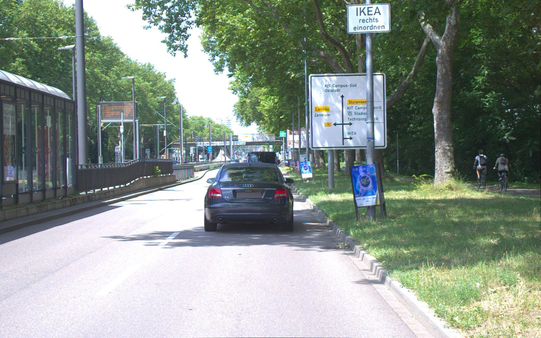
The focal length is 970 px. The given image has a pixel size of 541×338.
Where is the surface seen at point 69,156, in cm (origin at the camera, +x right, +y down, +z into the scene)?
(-566, -26, 2746)

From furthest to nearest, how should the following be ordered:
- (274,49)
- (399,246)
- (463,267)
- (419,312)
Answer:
(274,49)
(399,246)
(463,267)
(419,312)

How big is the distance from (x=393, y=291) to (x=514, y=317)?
2912 millimetres

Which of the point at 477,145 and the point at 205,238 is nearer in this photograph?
the point at 205,238

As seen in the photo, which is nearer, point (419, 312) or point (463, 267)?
point (419, 312)

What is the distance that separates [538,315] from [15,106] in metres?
15.4

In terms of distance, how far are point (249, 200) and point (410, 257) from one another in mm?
5453

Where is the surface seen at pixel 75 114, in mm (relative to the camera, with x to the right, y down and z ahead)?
(-5825, -1525, 29161)

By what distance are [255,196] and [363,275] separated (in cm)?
575

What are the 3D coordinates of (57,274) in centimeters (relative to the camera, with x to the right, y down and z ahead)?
(-290, 149, 1324)

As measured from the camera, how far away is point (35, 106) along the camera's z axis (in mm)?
23641

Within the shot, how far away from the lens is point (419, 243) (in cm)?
1544

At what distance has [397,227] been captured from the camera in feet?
61.2

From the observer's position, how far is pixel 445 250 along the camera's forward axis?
1435cm

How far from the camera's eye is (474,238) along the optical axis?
624 inches

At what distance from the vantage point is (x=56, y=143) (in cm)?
2681

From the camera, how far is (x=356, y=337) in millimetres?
8641

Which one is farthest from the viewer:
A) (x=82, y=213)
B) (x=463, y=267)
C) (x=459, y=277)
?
(x=82, y=213)

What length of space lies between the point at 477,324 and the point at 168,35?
42.3 meters

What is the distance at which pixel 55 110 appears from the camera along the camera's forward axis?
26474mm

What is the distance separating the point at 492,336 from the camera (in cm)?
792

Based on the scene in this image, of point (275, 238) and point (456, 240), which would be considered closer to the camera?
point (456, 240)

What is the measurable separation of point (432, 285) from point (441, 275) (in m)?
0.84
